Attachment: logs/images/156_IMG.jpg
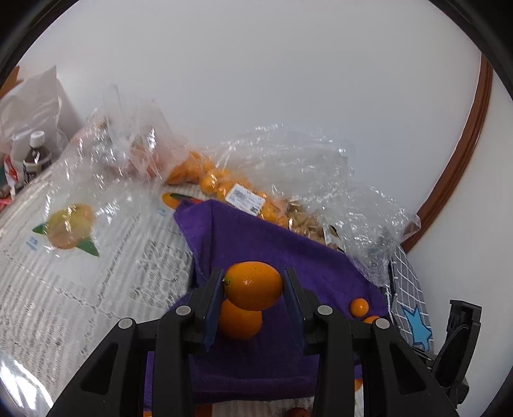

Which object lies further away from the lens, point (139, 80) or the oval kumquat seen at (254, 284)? point (139, 80)
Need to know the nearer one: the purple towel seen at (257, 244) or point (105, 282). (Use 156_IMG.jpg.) point (105, 282)
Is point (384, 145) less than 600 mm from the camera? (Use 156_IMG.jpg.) Yes
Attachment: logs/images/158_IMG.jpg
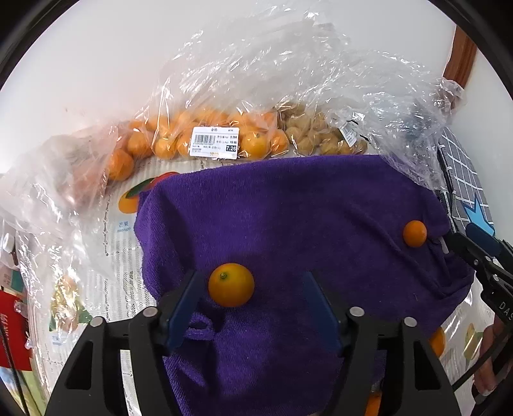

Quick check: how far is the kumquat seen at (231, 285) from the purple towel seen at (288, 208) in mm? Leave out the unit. 101
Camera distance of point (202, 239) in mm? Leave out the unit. 171
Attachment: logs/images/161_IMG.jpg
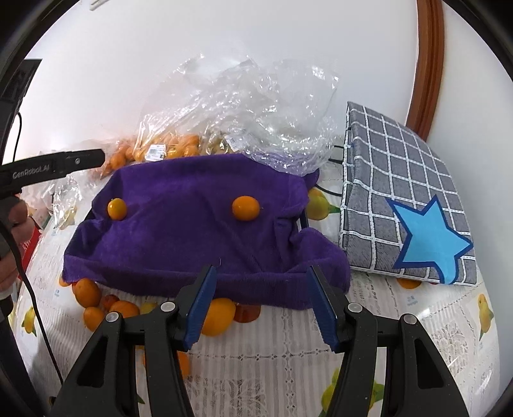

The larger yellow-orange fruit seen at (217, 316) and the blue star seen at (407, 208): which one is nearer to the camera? larger yellow-orange fruit
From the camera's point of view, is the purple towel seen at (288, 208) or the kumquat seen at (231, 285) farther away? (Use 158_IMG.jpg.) purple towel
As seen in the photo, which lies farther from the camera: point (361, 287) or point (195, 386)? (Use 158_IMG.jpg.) point (361, 287)
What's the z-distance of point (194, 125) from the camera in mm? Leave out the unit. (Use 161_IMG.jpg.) 361
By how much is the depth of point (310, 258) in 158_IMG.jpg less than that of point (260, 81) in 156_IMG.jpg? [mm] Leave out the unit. 137
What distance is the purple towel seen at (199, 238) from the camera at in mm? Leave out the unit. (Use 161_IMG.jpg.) 234
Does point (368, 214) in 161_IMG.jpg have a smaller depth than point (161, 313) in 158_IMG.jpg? No
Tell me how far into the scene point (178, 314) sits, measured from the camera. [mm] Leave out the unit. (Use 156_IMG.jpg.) 74
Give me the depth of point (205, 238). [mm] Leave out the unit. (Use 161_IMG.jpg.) 232
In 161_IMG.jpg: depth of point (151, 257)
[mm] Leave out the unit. 216
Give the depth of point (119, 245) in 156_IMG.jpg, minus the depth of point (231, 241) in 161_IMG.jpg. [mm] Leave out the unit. -60
